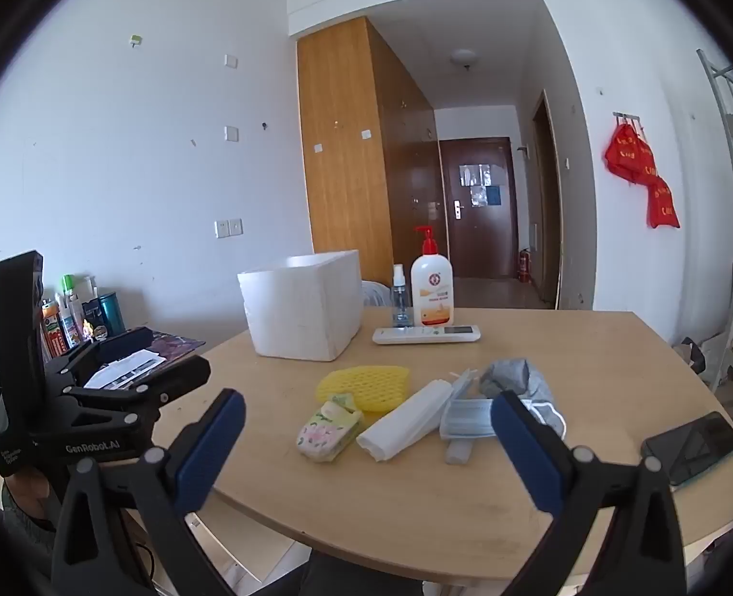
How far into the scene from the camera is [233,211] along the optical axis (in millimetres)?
1377

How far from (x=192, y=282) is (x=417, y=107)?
2.806 meters

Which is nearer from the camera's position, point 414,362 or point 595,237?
point 414,362

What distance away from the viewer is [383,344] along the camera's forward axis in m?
0.523

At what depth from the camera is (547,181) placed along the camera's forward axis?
2.379 metres

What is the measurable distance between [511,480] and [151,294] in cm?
127.1

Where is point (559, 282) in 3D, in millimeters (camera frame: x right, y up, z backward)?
(1615, 144, -2082)

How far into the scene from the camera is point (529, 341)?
45.3 cm

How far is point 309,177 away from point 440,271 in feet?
5.578

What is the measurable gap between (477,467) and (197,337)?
1305 millimetres

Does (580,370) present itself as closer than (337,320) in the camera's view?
Yes

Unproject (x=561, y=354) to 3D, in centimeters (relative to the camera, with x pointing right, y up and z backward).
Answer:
(31.3, -8.9, -39.2)

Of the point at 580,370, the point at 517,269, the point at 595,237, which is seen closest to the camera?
the point at 580,370

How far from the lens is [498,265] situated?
12.860ft

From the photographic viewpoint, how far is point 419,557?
0.146m

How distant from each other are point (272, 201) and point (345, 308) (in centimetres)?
137.8

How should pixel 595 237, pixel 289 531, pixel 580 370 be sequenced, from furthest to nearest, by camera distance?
pixel 595 237, pixel 580 370, pixel 289 531

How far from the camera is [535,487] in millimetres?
62

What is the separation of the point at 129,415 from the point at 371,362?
38.8 cm

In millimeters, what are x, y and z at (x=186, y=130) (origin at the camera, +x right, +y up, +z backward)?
(-842, 793, -1022)

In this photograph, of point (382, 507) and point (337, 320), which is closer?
point (382, 507)

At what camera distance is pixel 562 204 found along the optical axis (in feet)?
6.169

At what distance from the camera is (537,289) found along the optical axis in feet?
10.246
